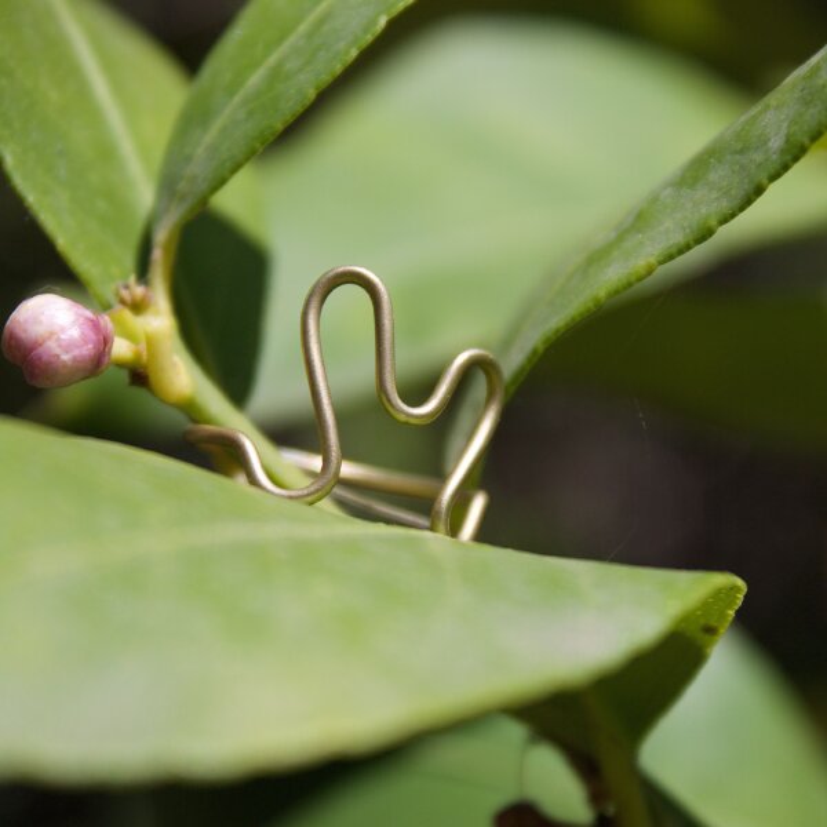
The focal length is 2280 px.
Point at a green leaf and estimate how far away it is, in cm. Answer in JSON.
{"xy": [678, 211], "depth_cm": 15.6}
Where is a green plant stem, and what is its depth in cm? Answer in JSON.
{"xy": [236, 419], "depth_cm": 16.7}
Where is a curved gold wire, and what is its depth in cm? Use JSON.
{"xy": [390, 404], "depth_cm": 16.1}
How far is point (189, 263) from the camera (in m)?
0.193
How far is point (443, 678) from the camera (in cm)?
11.7
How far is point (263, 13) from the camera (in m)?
0.177
